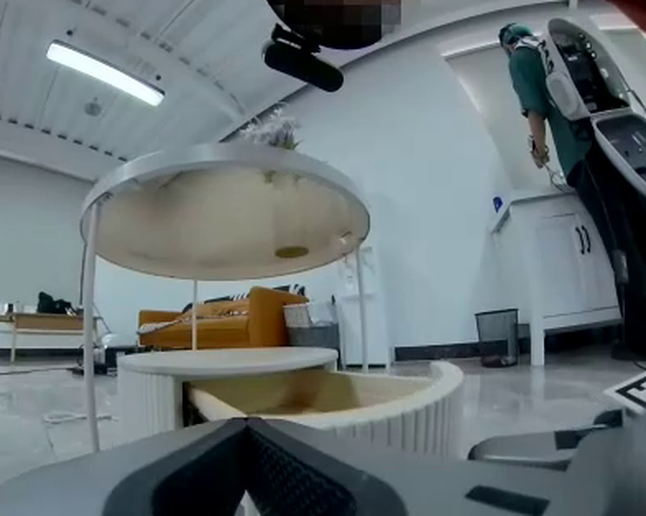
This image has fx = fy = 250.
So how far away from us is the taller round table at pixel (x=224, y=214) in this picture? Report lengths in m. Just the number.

0.375

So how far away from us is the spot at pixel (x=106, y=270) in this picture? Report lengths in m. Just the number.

2.297

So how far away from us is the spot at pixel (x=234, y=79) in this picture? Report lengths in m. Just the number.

2.233

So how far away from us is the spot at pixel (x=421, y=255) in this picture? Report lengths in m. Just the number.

1.780

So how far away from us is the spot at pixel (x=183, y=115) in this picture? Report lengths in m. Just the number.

2.421

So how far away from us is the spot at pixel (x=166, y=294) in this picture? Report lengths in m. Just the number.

2.751

